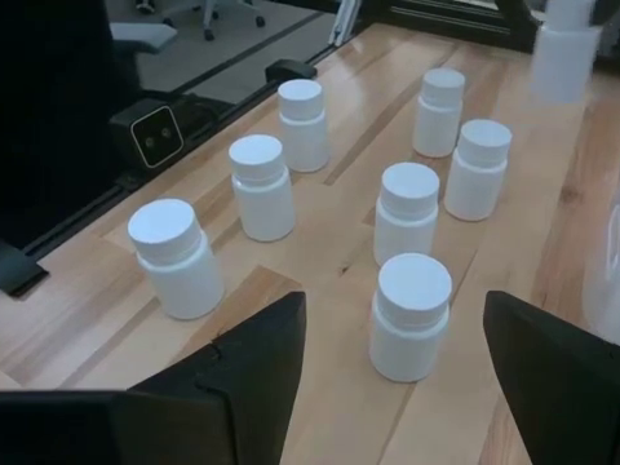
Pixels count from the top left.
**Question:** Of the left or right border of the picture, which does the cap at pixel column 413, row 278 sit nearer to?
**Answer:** Right.

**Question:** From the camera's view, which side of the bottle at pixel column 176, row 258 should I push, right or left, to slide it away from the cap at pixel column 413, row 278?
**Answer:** Right.

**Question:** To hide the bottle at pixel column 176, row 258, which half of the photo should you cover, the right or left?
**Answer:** Left.

